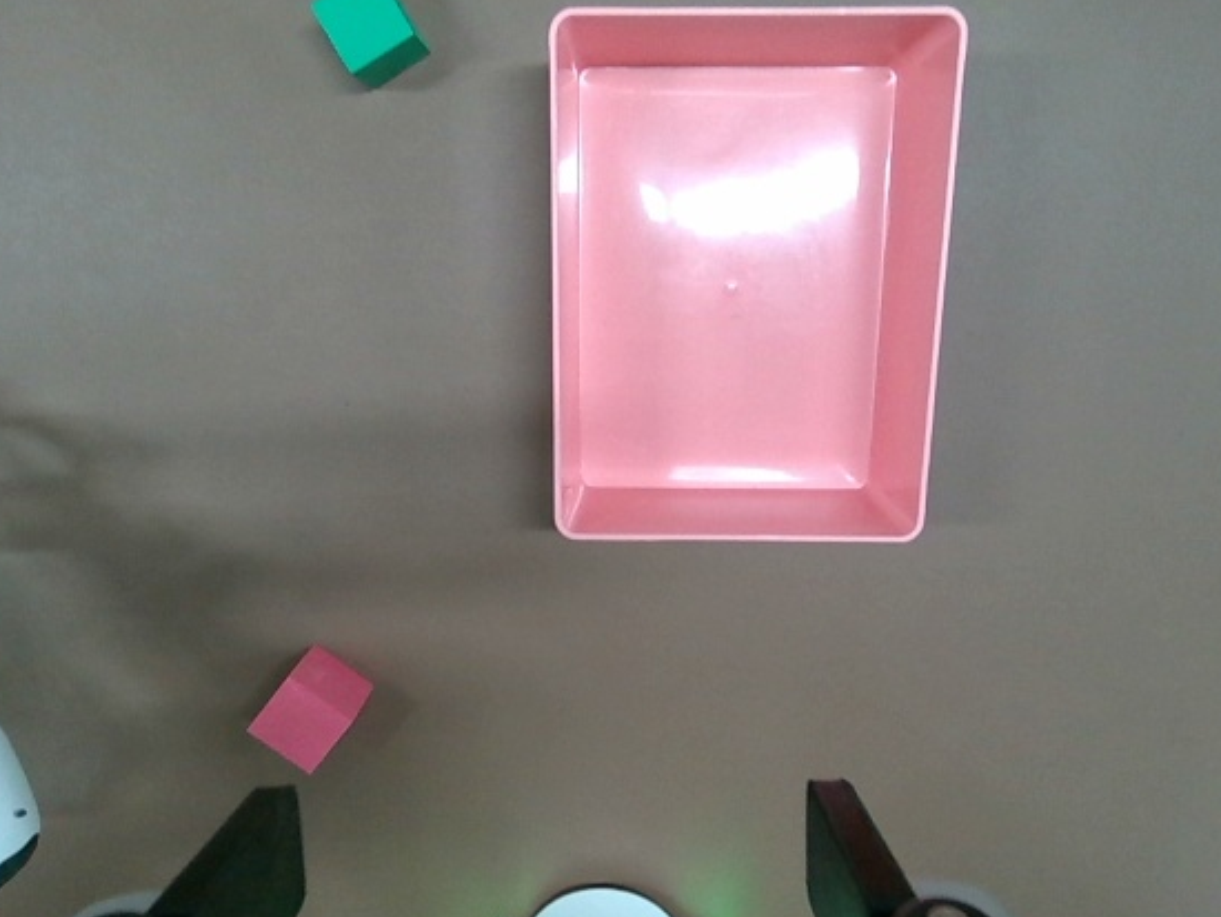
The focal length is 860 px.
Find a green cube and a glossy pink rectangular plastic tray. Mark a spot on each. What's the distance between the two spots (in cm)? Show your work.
Green cube: pixel (367, 23), depth ≈ 54.4 cm
Glossy pink rectangular plastic tray: pixel (755, 160), depth ≈ 60.0 cm
Gap in the image plane ≈ 26.6 cm
Depth gap = 60.0 - 54.4 = 5.6 cm
Straight-line distance = √(gap in the image plane² + depth gap²) = √(26.6² + 5.6²) = 27.2 cm
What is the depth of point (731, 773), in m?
0.722
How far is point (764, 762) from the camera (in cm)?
71.8
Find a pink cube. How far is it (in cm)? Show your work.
Position in the image: (323, 698)
Edge pixels: (280, 751), (345, 667)
Apparent span = √((345 - 280)² + (751 - 667)²) = 106 px
Real span ≈ 7.8 cm
Depth = focal length · real span / apparent span = 860 · 7.8 / 106 = 63.3 cm
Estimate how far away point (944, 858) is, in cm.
73.6
